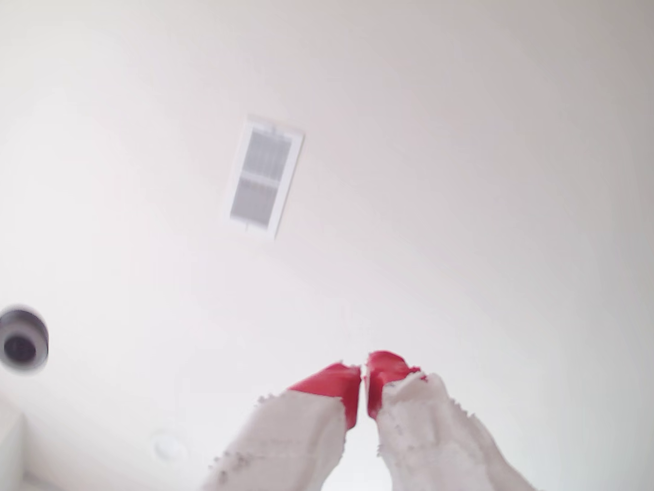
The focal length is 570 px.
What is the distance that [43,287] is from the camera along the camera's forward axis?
0.80 metres

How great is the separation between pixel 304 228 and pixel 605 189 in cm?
44.2

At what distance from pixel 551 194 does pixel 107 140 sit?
2.085 feet

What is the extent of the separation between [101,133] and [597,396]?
2.885 ft

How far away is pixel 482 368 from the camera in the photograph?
79.0 cm

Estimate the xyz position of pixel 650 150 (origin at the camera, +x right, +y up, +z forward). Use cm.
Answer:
(49.0, 14.7, 70.0)

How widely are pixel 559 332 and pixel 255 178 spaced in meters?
0.50

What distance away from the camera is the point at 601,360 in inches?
30.74

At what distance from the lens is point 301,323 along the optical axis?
787 millimetres

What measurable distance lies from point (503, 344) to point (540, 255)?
5.63 inches

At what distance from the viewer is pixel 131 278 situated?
0.79 meters

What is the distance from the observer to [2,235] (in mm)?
786

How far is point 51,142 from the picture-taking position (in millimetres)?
748

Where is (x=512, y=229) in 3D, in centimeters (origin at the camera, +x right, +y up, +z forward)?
(25.7, 2.3, 74.2)

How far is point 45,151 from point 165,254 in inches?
10.15

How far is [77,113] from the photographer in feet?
2.42

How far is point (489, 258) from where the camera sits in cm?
75.2

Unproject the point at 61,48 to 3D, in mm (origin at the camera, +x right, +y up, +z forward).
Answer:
(-400, 303, 713)
